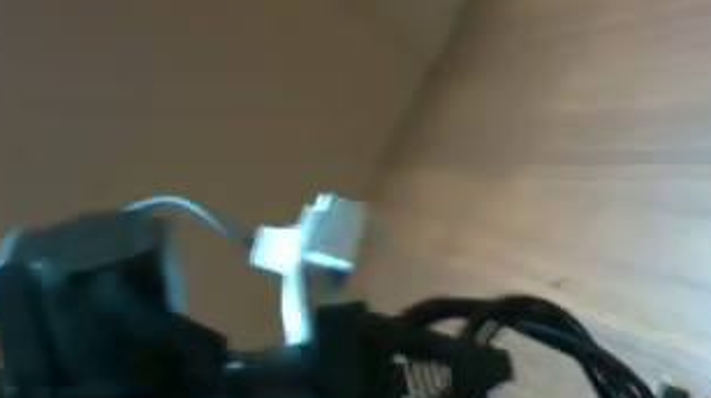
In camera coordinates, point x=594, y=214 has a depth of 613 mm.
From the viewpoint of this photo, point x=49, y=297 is 294 mm away.
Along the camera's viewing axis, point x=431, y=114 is 985 mm out.
